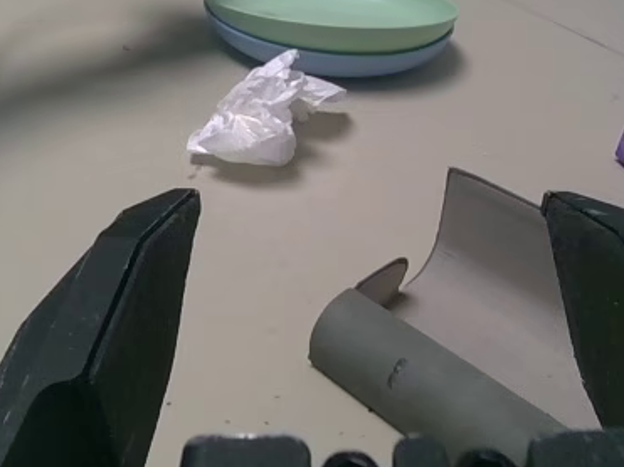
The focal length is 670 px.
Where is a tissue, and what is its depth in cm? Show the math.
Pixel: (249, 130)
Opposite edges: (231, 91), (295, 145)
Span in pixels = √((295 − 231)² + (145 − 91)²) = 84 px
Actual span ≈ 4.4 cm
Depth = focal length × actual span ÷ span in pixels = 670 × 4.4 ÷ 84 = 35.1 cm
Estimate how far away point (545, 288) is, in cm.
26.2
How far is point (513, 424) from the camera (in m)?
0.20
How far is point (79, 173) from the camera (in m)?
0.33
